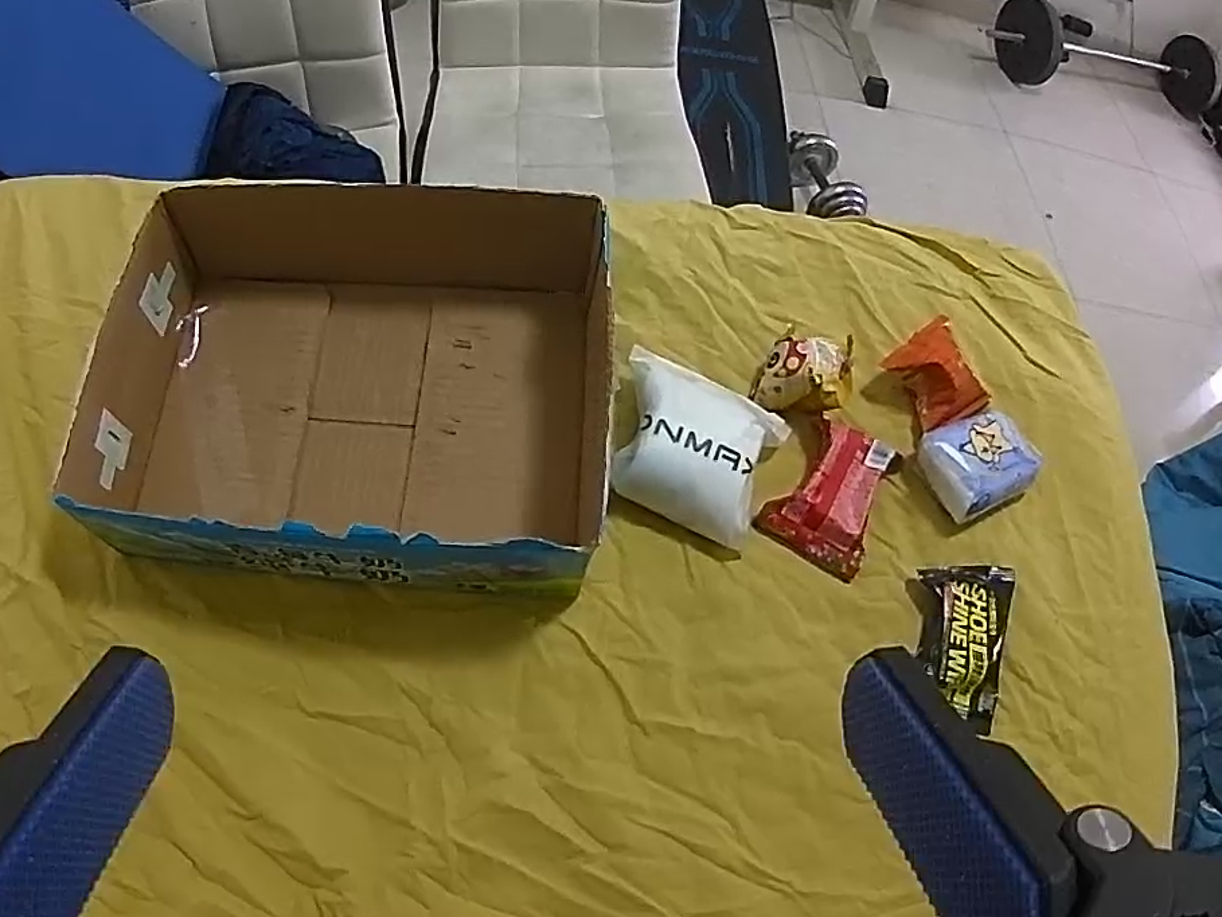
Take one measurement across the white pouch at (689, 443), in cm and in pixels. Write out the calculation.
Real span ≈ 10.1 cm
Opposite edges: (654, 514), (719, 384)
Span in pixels = sqrt((719 - 654)^2 + (514 - 384)^2) = 145 px
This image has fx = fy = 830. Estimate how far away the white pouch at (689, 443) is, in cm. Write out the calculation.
Distance from the camera = focal length * real span / span in pixels = 830 * 10.1 / 145 = 57.8 cm
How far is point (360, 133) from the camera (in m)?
1.19
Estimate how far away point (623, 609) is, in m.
0.52
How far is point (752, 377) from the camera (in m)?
0.61
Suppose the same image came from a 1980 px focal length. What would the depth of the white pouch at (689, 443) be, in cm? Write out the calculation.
Distance from the camera = focal length * real span / span in pixels = 1980 * 10.1 / 145 = 137.9 cm
